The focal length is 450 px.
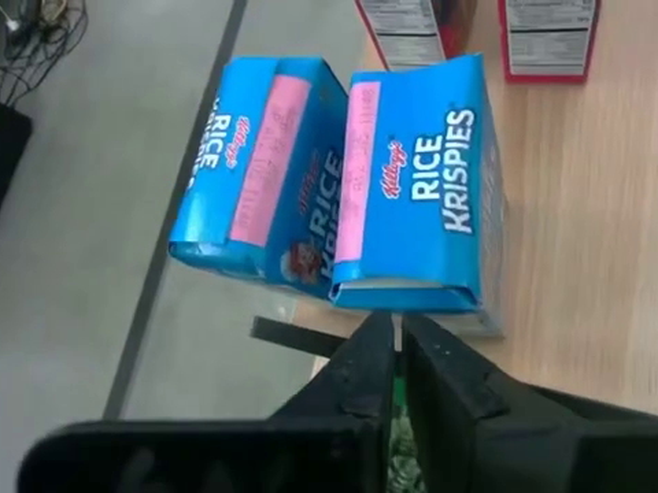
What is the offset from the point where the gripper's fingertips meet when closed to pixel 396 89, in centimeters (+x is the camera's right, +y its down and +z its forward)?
(0.2, -6.4, 1.5)

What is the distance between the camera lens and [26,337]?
5.917 feet

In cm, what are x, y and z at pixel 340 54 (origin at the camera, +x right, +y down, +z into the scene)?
(4.3, -67.4, 155.6)

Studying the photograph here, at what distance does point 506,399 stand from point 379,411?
0.019 metres

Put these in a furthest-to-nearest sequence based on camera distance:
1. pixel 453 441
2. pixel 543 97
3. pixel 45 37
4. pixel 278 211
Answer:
1. pixel 45 37
2. pixel 543 97
3. pixel 278 211
4. pixel 453 441

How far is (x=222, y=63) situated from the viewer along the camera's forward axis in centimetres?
178.1

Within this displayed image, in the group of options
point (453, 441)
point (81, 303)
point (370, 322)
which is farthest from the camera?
point (81, 303)

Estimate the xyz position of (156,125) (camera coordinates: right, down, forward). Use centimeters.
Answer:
(-68.9, -48.8, 183.2)

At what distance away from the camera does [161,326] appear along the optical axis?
1547 mm

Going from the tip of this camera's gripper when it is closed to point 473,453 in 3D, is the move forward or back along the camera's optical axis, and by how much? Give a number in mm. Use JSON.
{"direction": "back", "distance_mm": 52}

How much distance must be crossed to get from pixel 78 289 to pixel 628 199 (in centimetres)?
191.4

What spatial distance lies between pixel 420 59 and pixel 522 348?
0.535 feet

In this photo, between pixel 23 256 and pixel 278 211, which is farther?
pixel 23 256

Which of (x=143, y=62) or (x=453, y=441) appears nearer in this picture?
(x=453, y=441)

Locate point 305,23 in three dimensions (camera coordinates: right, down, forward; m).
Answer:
(-0.087, -0.830, 1.664)

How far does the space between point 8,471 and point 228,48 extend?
1.777 metres

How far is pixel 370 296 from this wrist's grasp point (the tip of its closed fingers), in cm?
1.4

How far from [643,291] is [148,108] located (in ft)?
6.549

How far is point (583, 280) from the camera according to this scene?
20.1 centimetres

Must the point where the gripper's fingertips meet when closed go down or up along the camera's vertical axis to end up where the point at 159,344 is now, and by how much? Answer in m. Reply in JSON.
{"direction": "down", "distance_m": 0.311}

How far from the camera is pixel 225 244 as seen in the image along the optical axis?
0.429ft

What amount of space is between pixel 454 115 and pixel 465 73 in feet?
0.044

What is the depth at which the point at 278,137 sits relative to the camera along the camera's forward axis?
136mm

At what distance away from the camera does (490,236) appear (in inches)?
5.16

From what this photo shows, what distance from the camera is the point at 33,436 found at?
65.06 inches

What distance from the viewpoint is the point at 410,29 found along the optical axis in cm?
22.3
